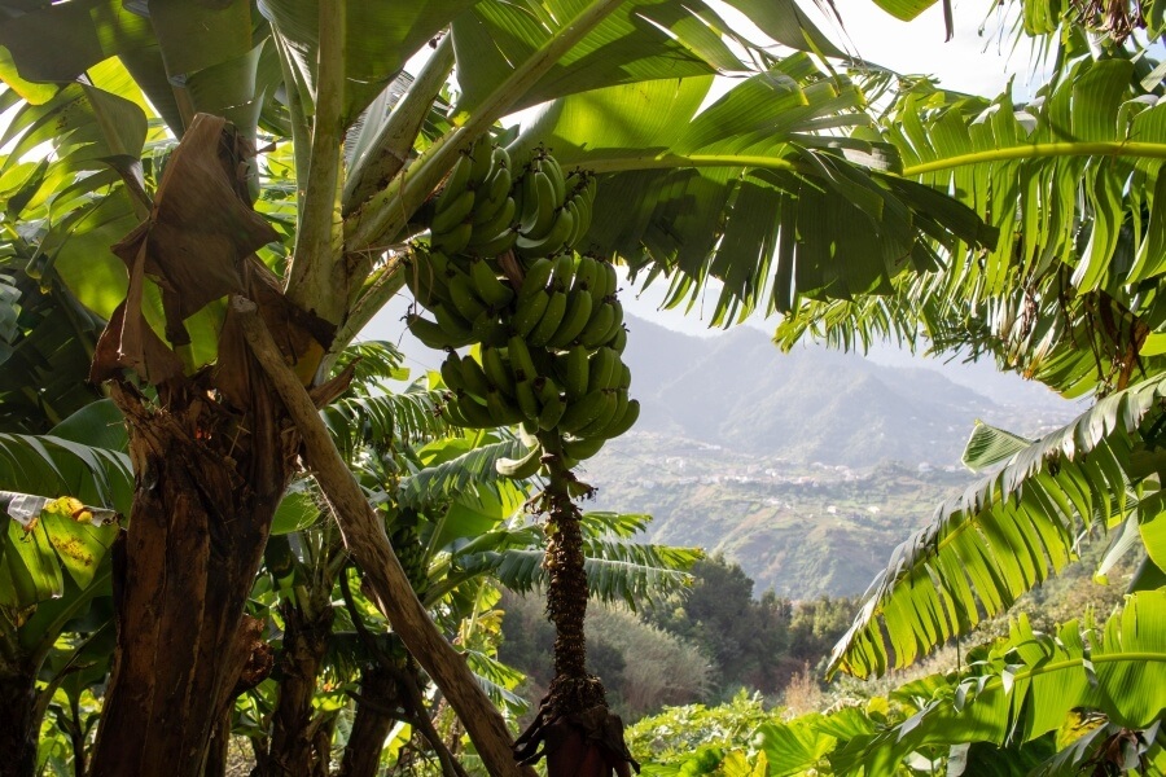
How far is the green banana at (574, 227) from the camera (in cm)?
172.7
